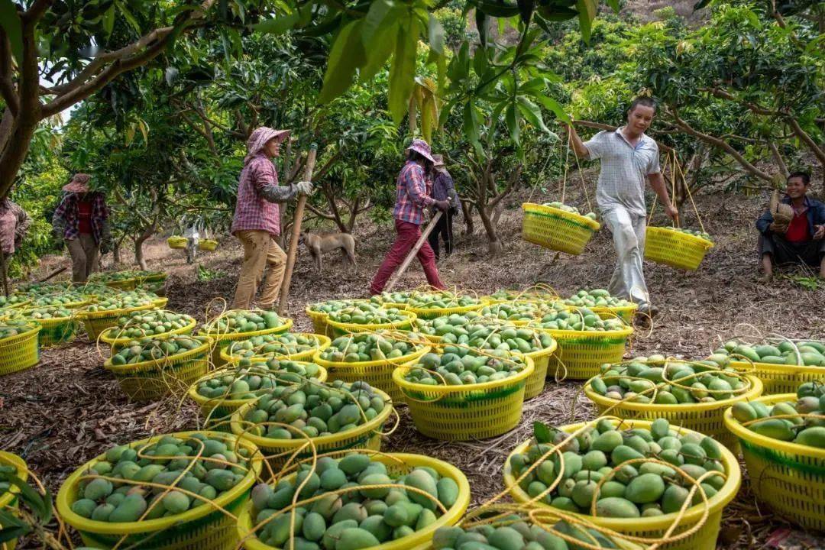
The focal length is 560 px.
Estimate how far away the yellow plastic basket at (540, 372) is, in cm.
287.9
